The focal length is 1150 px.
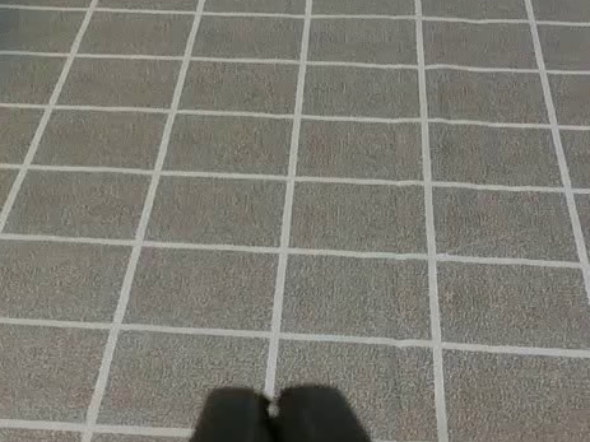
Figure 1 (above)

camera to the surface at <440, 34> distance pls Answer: 493 mm
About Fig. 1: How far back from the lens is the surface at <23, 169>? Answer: 413 mm
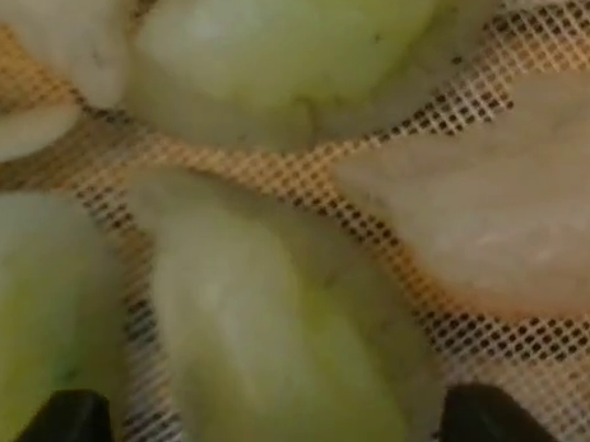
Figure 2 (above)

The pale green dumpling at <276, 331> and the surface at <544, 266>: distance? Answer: 31 mm
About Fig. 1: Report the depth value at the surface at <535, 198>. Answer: 404 mm
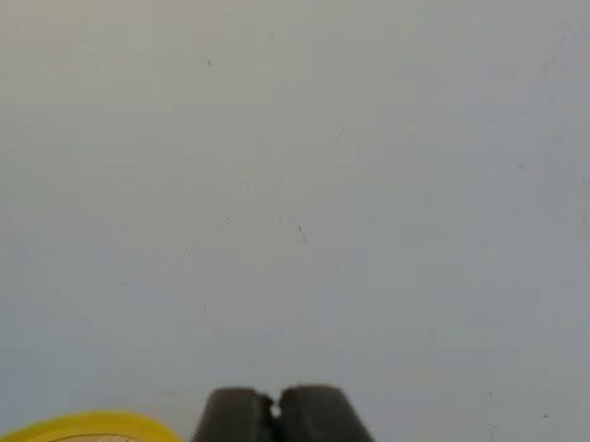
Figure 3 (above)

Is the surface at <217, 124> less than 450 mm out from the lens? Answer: no
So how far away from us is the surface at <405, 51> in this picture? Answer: 739 mm
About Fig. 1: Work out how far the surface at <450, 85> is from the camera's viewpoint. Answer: 461 mm
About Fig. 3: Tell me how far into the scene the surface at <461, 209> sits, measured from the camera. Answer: 750 mm
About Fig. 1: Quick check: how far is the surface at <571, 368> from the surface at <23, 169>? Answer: 202 mm
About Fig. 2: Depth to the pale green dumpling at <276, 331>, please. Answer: 115 mm
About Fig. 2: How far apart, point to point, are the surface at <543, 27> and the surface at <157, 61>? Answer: 45 mm
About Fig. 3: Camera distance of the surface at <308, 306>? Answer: 842 mm
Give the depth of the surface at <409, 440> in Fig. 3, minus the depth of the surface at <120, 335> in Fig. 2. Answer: 697 mm
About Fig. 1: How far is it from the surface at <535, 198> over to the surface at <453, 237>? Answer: 38 mm
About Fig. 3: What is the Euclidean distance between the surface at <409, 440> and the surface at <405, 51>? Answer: 278 mm
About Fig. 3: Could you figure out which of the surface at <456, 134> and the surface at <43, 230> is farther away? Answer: the surface at <43, 230>
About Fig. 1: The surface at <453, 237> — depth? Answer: 386 mm
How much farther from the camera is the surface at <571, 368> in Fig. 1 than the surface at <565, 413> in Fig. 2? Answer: 203 mm
